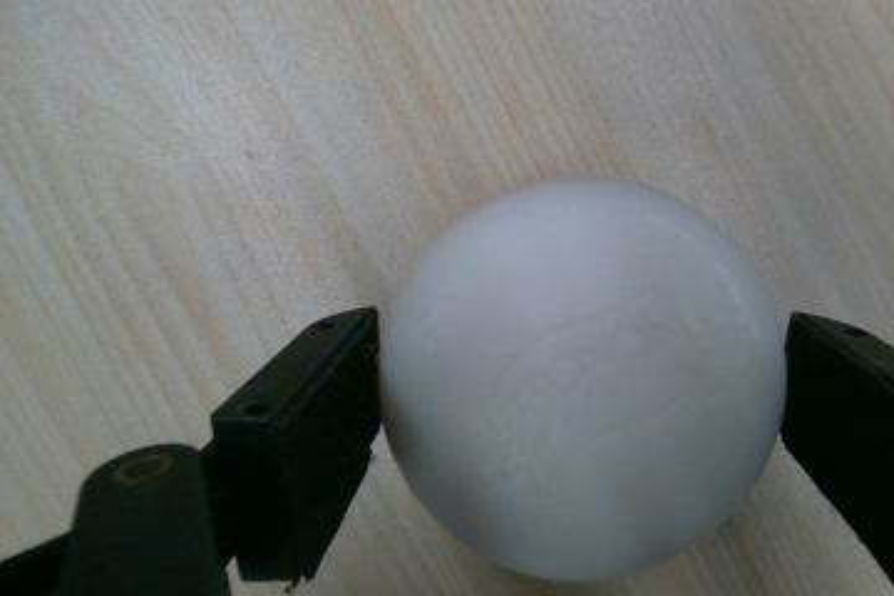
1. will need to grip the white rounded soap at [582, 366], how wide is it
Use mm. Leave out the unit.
63
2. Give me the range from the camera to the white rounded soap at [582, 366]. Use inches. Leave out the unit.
3.2
